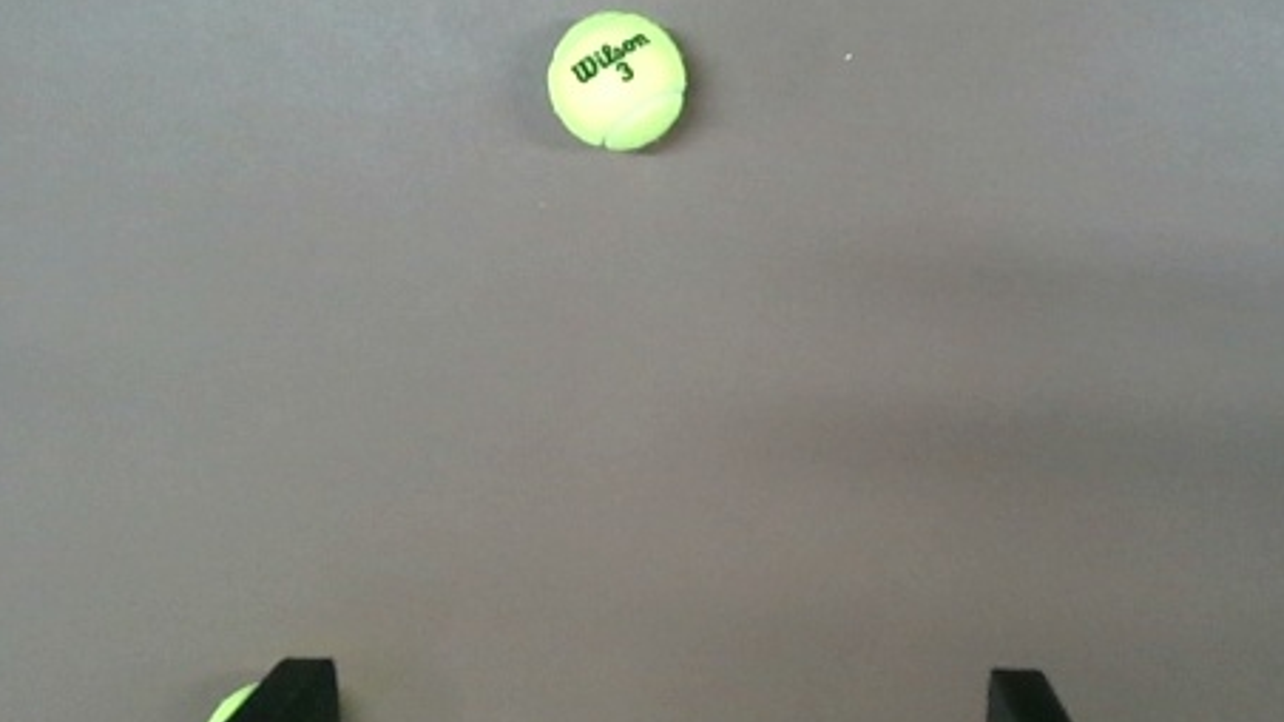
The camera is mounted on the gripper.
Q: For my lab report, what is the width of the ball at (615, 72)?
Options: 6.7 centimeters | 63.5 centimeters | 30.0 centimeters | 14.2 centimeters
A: 6.7 centimeters
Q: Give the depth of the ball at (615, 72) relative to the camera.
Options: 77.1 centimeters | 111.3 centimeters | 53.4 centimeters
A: 53.4 centimeters
